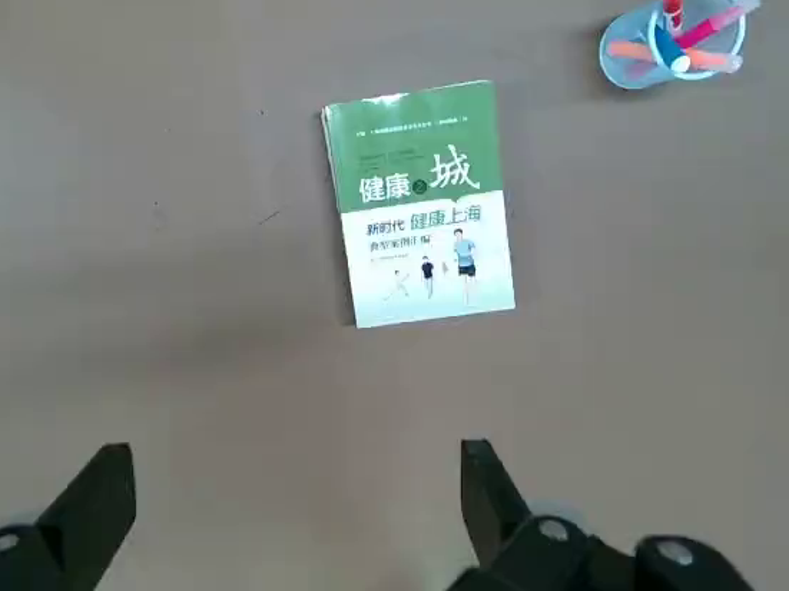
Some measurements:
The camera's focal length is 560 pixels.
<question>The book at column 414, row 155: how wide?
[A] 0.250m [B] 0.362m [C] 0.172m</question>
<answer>C</answer>
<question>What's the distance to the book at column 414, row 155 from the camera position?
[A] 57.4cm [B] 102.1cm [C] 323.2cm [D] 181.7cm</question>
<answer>A</answer>
